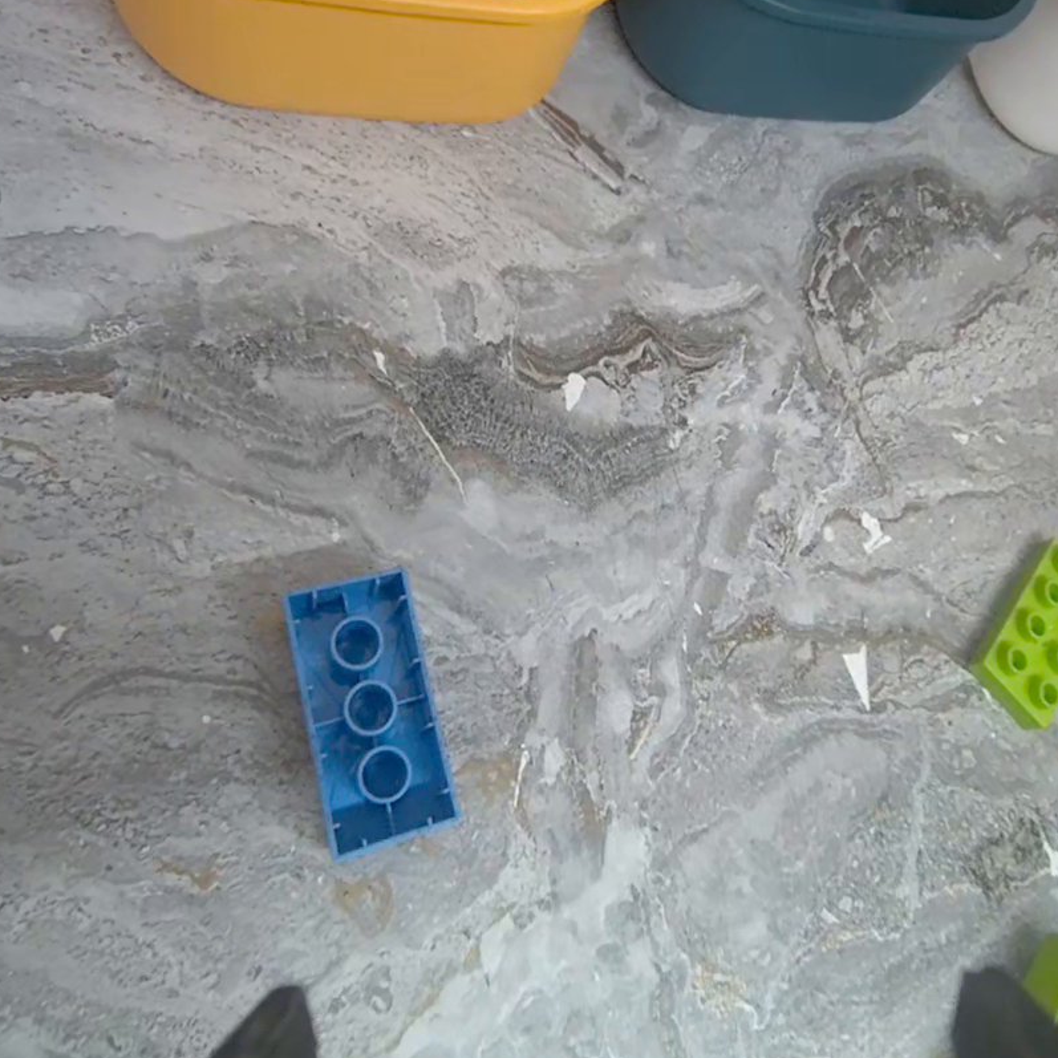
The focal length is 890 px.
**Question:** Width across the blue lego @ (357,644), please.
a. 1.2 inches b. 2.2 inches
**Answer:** a

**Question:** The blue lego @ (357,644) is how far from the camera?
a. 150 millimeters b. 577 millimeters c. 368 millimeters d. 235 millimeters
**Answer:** d

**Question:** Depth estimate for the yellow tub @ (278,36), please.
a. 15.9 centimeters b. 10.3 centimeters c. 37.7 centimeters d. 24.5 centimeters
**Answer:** d

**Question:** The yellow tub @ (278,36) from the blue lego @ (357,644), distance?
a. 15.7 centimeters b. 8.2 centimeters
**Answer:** a

